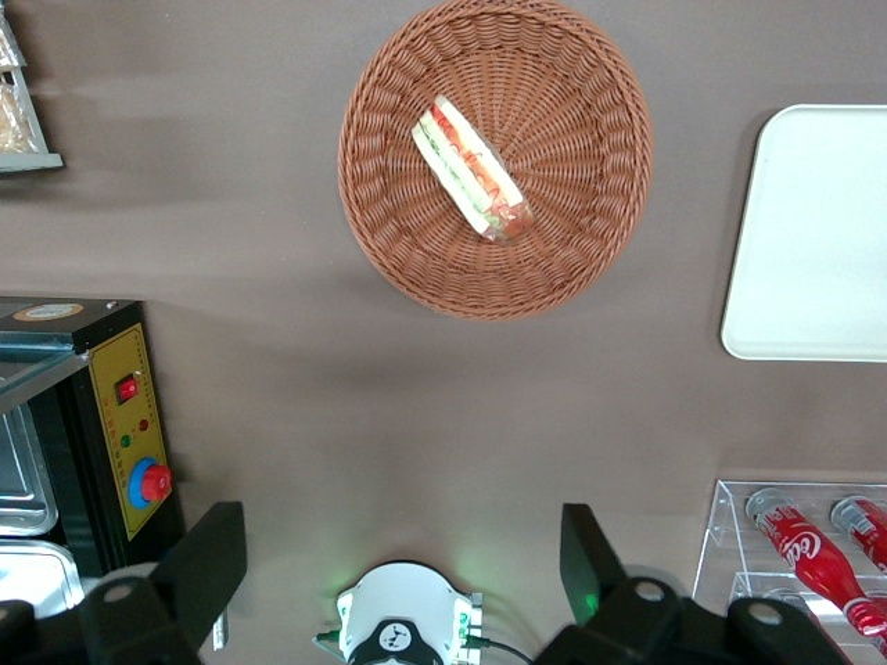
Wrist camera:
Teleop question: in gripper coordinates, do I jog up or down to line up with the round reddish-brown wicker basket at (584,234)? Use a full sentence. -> In the gripper's own frame, pointing straight at the round reddish-brown wicker basket at (584,234) requires the gripper to move up.
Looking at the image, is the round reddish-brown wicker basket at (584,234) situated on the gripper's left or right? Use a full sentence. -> Aligning the TCP with the round reddish-brown wicker basket at (584,234) requires a shift to the right.
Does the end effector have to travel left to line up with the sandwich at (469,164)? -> no
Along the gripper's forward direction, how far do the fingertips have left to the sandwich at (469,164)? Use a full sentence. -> In the pointing direction, the distance still to close between the jaws and the sandwich at (469,164) is 0.328 metres.
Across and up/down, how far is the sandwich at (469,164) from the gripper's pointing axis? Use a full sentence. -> To center the sandwich at (469,164) on the tool axis, the gripper moves 0.033 metres right and 0.151 metres up.
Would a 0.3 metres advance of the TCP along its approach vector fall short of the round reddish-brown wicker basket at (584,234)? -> yes
